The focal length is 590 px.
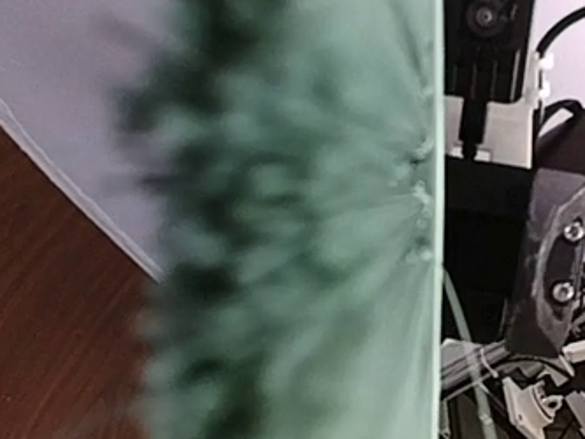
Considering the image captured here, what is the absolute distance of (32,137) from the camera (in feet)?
2.29

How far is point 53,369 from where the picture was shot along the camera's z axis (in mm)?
522

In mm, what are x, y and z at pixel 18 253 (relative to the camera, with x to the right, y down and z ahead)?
(-283, 35, 568)

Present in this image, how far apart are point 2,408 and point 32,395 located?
35mm

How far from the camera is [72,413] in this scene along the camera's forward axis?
1.671 ft

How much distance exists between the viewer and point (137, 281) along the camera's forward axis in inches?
27.09

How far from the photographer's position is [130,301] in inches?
26.00

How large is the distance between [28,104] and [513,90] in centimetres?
63.9

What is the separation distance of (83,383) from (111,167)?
0.28 metres

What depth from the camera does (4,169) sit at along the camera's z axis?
2.017 feet

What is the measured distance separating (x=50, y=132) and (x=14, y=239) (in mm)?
179

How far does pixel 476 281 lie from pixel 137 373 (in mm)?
473

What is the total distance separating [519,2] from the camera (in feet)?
0.64

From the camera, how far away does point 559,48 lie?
0.57 m

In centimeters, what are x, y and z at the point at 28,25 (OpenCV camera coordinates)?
(-32.0, -22.4, 63.8)

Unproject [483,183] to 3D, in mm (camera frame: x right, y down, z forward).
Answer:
(69, -13, 206)

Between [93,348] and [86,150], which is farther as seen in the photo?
[86,150]

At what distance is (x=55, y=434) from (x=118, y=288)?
0.21 meters

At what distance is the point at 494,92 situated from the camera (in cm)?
21.4
